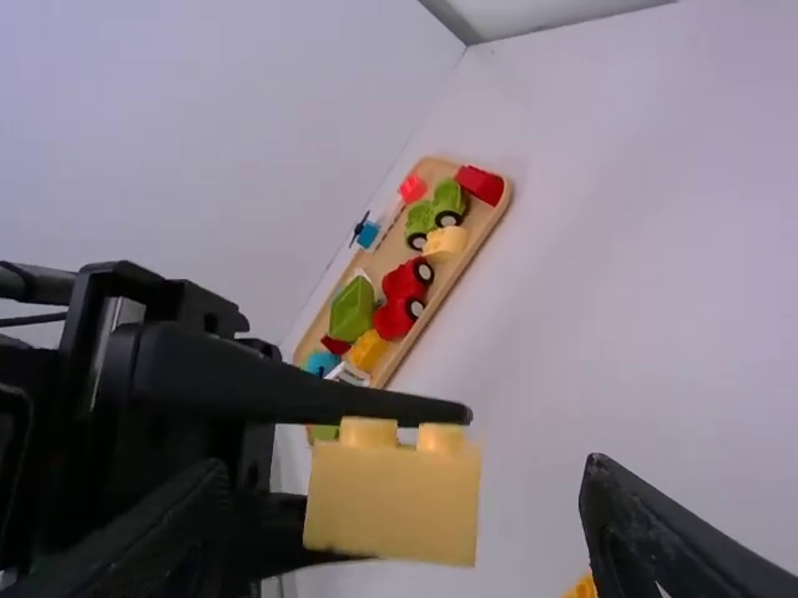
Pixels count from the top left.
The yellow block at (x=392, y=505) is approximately two centimetres in width.
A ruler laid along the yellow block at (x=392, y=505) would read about three centimetres.
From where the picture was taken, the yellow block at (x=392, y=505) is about nine centimetres away.
